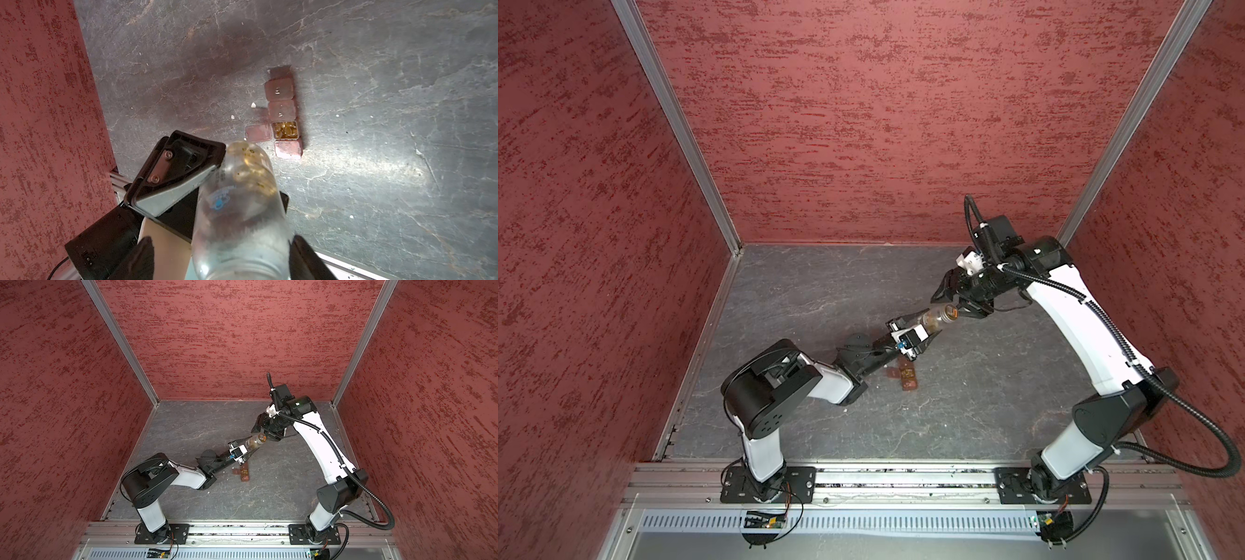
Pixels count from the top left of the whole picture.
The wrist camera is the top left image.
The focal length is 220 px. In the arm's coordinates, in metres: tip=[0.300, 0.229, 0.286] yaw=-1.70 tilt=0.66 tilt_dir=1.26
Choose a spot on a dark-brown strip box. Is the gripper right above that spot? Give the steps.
Dark-brown strip box: pixel (282, 110)
Spot straight below the gripper: (217, 249)
Gap right in the image ≈ -0.068 m (as if seen from straight overhead; perspective puts the point's pixel right of the landing spot)
Gap up in the image ≈ -0.015 m (as if seen from straight overhead; perspective puts the point's pixel above the landing spot)
Image right, in the arm's axes = (cos(yaw), sin(yaw)) = (cos(-1.70), sin(-1.70)) = (-0.129, -0.992)
Image up, in the arm's axes = (-sin(yaw), cos(yaw)) = (0.992, -0.129)
Move = gap right × image right + gap up × image up = -0.068 × (-0.129, -0.992) + (-0.015) × (0.992, -0.129) = (-0.006, 0.069) m
Target = tip + move = (0.300, 0.229) + (-0.006, 0.069) = (0.294, 0.298) m
Length of the move = √((-0.006)² + 0.069²) = 0.069 m
Lined up (within 0.02 m)? 0.069 ≥ 0.02, so no
